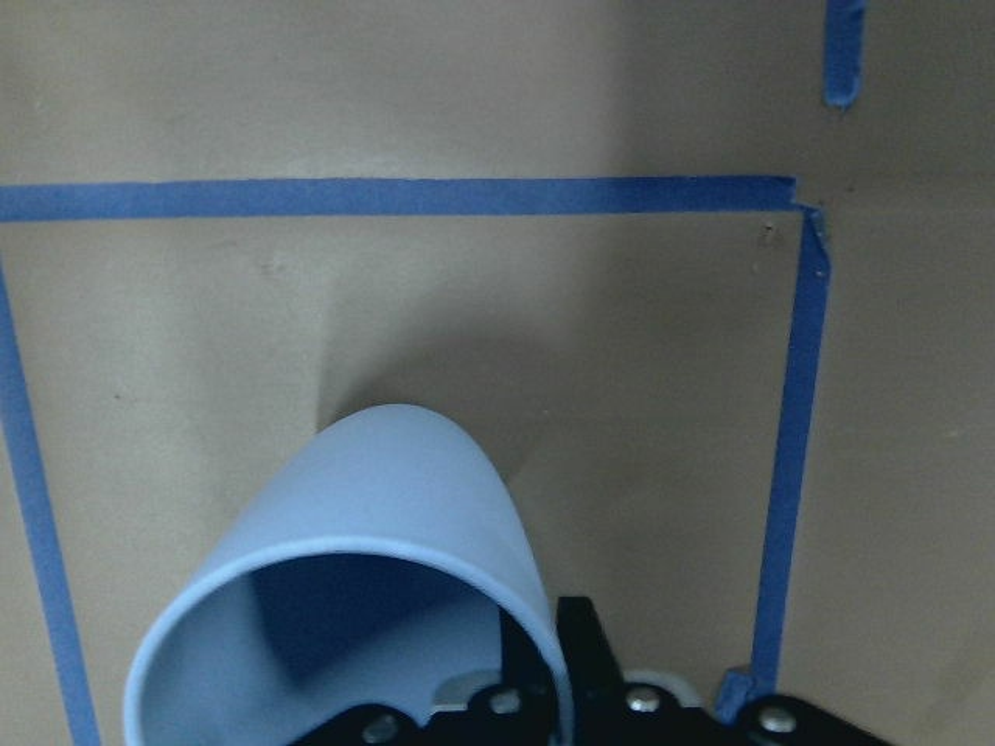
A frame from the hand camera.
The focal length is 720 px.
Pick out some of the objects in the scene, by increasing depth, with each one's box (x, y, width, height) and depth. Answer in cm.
1. blue tape: [824, 0, 42, 109]; 19.1 cm
2. blue tape: [0, 176, 796, 46]; 20.2 cm
3. blue tape: [0, 267, 100, 479]; 22.2 cm
4. blue tape: [717, 208, 113, 513]; 25.3 cm

